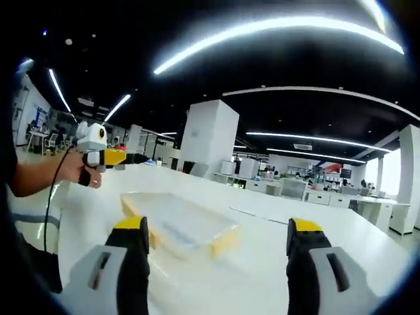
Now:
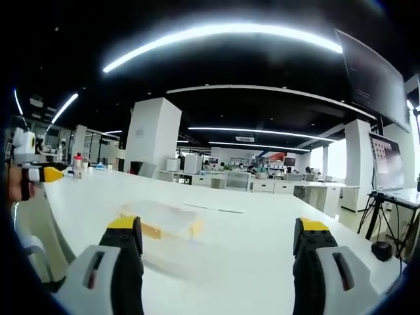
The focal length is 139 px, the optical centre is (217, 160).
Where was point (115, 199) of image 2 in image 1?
[148, 190]
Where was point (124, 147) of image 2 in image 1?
[179, 148]
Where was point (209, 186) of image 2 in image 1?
[263, 192]
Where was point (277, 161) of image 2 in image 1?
[333, 173]
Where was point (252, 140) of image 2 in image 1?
[310, 148]
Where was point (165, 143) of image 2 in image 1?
[221, 146]
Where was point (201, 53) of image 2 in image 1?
[252, 53]
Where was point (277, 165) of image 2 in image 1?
[333, 176]
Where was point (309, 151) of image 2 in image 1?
[365, 162]
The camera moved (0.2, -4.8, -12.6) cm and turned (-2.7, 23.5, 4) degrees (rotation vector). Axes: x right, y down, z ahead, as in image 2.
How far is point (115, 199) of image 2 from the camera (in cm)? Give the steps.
In image 1: (148, 190)
Lens distortion: too large to triangulate
Estimated depth ≈ 52.1 cm
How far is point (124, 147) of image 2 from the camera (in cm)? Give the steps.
In image 1: (179, 148)
Lens distortion: too large to triangulate
Estimated depth ≈ 323.8 cm
